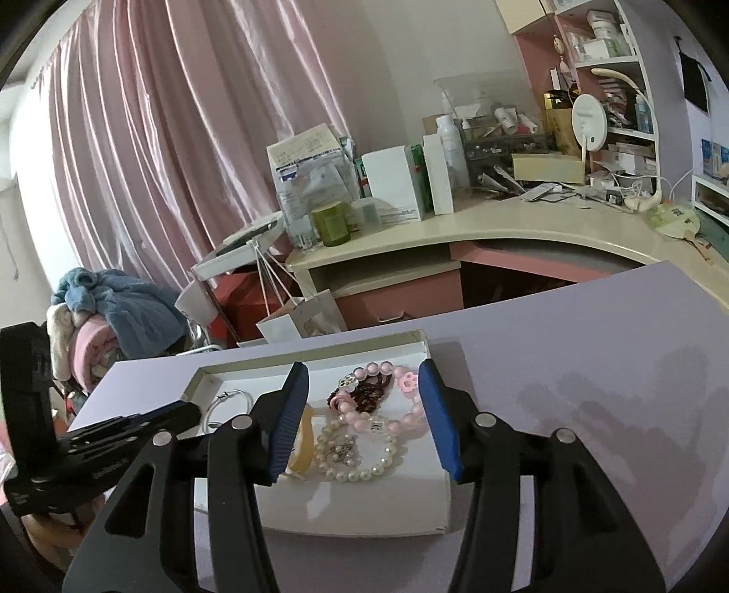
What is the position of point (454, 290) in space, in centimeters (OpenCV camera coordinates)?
(22.2, -1.5, 67.1)

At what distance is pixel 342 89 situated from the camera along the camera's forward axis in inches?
27.28

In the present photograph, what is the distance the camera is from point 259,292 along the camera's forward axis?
71.5cm

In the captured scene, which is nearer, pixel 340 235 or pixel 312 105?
pixel 340 235

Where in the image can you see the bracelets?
(365, 424)

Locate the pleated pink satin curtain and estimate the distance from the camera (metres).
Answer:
(151, 151), 0.723 metres

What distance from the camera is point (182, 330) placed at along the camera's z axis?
1.03m

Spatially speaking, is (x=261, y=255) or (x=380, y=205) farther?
(x=380, y=205)

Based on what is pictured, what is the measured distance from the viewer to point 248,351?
380 millimetres

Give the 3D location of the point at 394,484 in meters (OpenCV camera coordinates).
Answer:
(0.022, 0.136, 0.170)

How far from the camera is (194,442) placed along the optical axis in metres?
0.07

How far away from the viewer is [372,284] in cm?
66.1

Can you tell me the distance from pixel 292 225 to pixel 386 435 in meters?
0.55

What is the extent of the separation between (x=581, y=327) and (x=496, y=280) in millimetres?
632

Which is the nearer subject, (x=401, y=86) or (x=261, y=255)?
(x=261, y=255)

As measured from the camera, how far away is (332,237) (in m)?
0.65

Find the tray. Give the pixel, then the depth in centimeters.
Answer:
(319, 502), 16.9 centimeters

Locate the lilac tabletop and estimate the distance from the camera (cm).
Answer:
(592, 388), 17.0 cm

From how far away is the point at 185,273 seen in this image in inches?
39.63

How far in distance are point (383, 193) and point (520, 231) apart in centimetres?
32.7

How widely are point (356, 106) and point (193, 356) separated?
2.703 ft
